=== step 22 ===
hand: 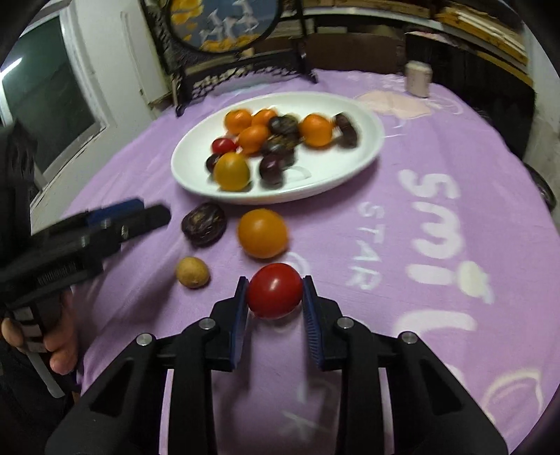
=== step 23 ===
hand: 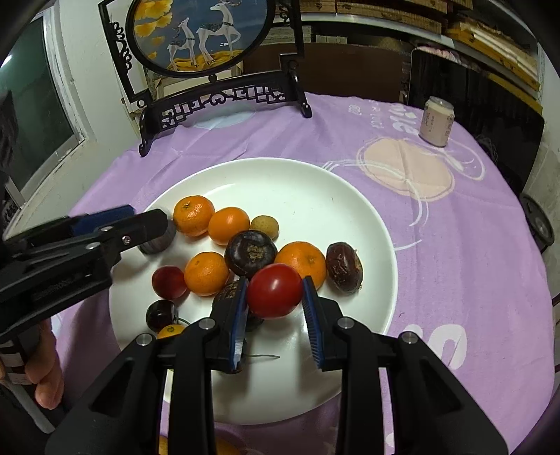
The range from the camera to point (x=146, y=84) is 101.5 centimeters.
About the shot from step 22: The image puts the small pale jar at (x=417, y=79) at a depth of 33.1 centimeters.
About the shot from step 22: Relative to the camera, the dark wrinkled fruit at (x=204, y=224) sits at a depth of 17.2 centimeters.
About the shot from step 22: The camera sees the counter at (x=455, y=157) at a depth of 20.3 centimeters.
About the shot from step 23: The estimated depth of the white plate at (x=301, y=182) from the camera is 23.2 centimeters.
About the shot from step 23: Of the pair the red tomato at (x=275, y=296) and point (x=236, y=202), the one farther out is point (x=236, y=202).
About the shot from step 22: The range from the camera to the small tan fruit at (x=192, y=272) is 14.4 centimeters.
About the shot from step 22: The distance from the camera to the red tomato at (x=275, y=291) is 10.4 centimeters.
